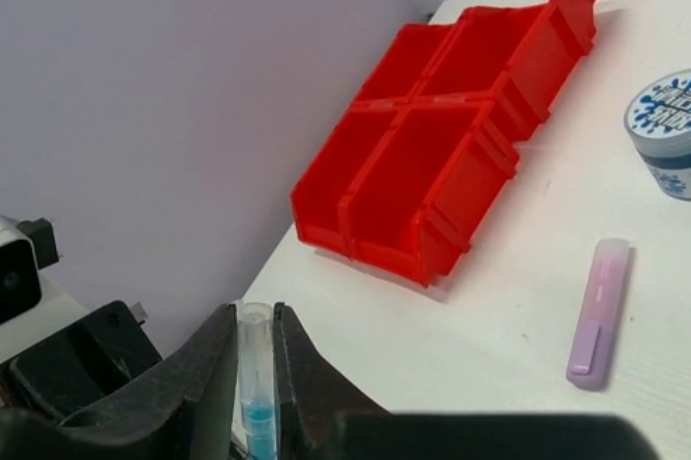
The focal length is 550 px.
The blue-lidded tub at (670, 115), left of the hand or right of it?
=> right
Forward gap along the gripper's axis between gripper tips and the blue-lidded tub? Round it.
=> 23 cm
